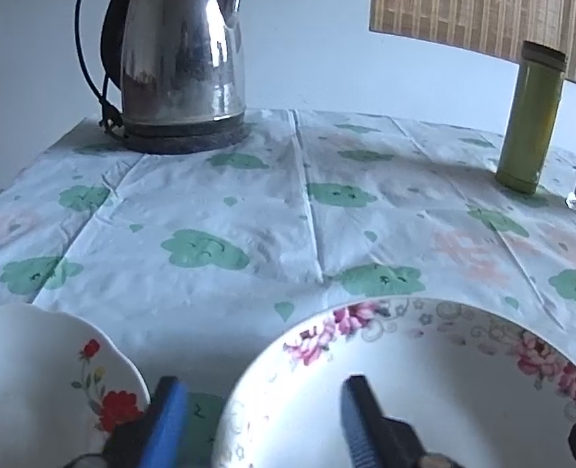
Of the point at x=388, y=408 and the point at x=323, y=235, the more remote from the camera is the point at x=323, y=235.
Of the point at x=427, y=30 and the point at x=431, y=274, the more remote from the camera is the point at x=427, y=30.
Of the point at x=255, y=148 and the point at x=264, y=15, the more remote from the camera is the point at x=264, y=15.
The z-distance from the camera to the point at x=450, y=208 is 376mm.
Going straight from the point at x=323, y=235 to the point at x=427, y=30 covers 1685mm.
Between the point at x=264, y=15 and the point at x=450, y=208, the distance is 1458mm.
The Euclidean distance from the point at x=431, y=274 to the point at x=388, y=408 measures 132mm.
